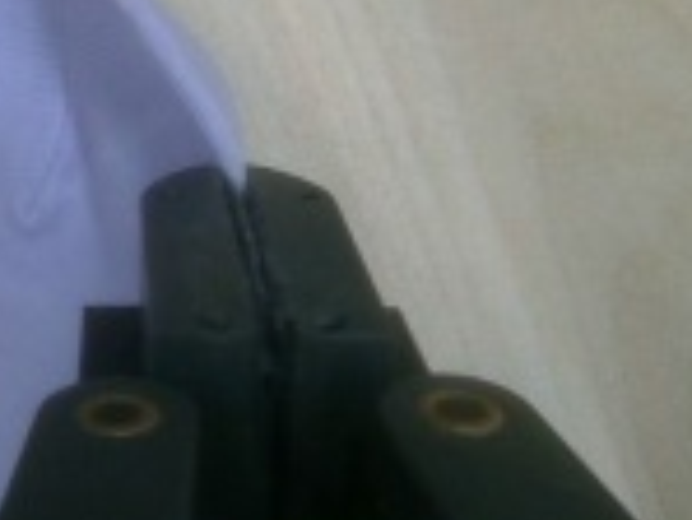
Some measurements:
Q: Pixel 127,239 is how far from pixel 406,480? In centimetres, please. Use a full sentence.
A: Measured point to point, pixel 406,480 and pixel 127,239 are 5.9 centimeters apart.
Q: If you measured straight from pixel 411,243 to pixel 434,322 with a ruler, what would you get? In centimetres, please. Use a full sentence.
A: Pixel 411,243 and pixel 434,322 are 1.1 centimeters apart.
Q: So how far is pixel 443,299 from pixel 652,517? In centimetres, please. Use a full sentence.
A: The real-world distance between pixel 443,299 and pixel 652,517 is approximately 3.8 centimeters.
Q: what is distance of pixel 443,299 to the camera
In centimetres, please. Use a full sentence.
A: In this image, the depth of pixel 443,299 is roughly 14.3 centimeters.
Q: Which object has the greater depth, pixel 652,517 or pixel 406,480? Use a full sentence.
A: Between pixel 652,517 and pixel 406,480, the more distant from the lens is pixel 652,517.
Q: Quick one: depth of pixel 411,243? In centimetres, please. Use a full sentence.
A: The estimated depth of pixel 411,243 from the camera is 14.3 centimeters.
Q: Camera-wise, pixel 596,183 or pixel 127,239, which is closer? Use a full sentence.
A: Comparing pixel 596,183 and pixel 127,239, the smaller distance from the camera belongs to pixel 127,239.
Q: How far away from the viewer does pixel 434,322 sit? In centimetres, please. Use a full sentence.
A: Pixel 434,322 is at a depth of 14.2 centimeters.
